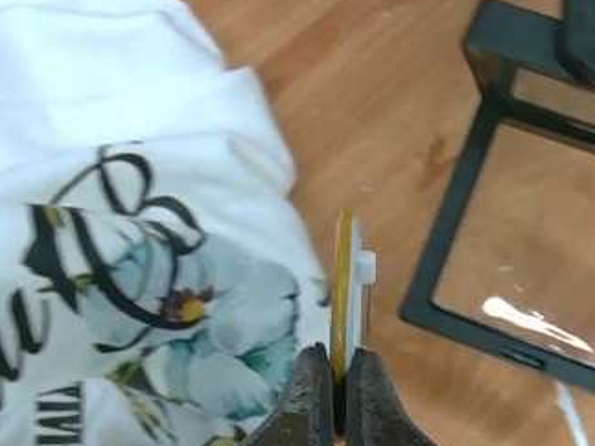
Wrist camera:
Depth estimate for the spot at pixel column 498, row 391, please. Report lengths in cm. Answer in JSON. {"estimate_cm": 24.0}
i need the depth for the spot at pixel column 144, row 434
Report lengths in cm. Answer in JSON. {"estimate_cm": 18.6}
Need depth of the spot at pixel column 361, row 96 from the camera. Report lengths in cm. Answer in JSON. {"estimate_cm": 28.3}
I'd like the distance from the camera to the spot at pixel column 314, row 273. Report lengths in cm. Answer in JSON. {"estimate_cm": 23.2}
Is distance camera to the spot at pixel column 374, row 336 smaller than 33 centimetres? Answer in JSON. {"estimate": true}
